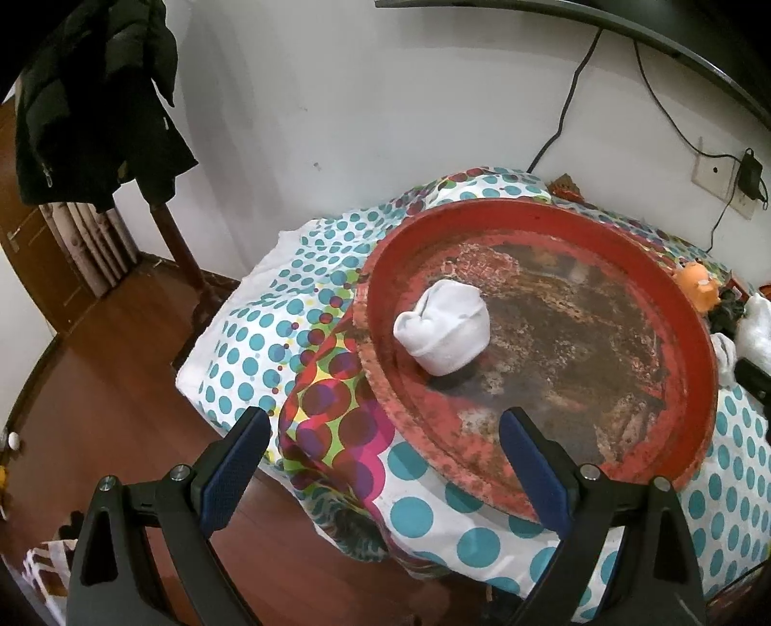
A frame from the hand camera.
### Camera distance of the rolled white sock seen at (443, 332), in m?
0.171

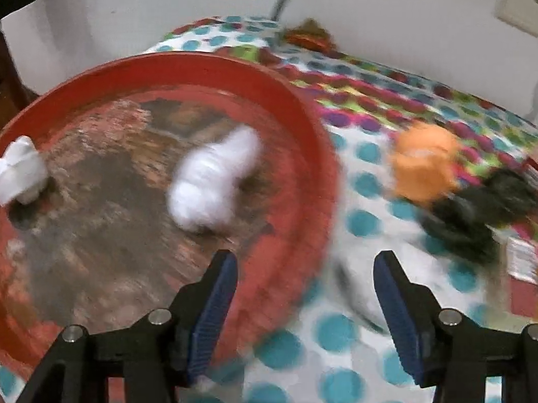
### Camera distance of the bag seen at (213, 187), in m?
0.190

